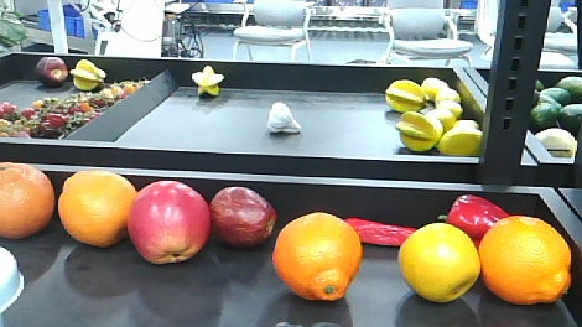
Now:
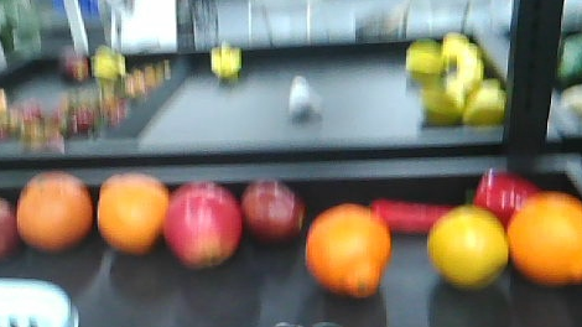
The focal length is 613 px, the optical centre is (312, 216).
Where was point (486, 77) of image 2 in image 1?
[462, 117]
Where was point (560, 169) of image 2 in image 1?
[533, 192]
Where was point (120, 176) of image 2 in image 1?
[88, 170]
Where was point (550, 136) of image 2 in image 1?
[524, 163]
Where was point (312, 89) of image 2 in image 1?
[292, 110]
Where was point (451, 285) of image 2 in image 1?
[420, 295]
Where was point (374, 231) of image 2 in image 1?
[346, 237]
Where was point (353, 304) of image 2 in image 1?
[319, 307]
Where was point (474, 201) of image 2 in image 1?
[448, 219]
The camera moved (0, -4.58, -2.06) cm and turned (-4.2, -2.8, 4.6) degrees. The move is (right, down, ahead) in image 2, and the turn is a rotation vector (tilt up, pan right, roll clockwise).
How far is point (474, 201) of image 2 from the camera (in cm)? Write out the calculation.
In image 1: (448, 219)
Lens distortion: small
Corrected for the turn = (448, 219) rotated by (4.2, 2.8, -4.6) degrees = (478, 161)
Disparity in y = 161 - 201 = -40 px
Pixels from centre = 161 - 216 = -55 px
Depth = (focal length · move down - pixels from centre · move ahead) / disparity = (613 · (-4.58) - (-55) · (-2.06)) / (-40) = (-2807.54 - 113.3) / (-40) = -2920.84 / (-40) = 73.0 cm
